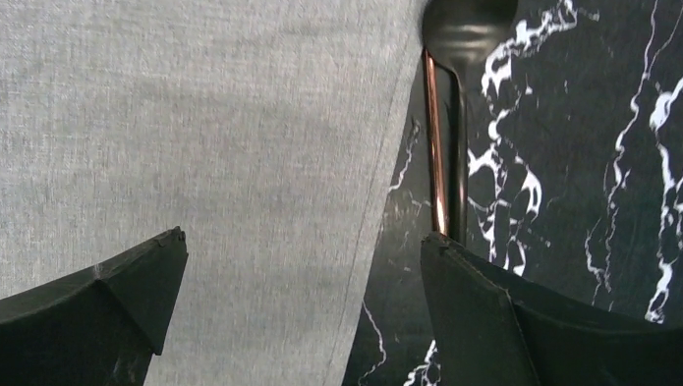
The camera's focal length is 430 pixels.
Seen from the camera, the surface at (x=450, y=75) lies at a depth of 229 mm.
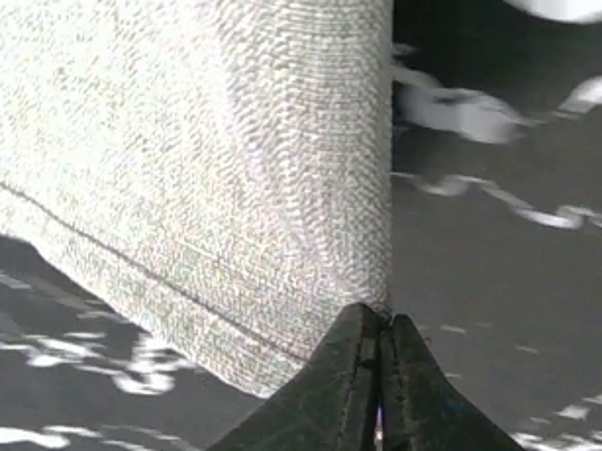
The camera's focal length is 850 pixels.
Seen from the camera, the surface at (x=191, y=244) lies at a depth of 196 mm.
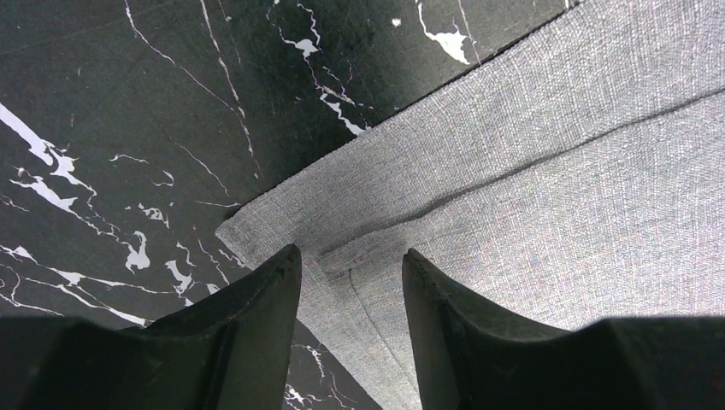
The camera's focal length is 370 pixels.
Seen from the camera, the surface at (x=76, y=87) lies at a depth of 118 mm.
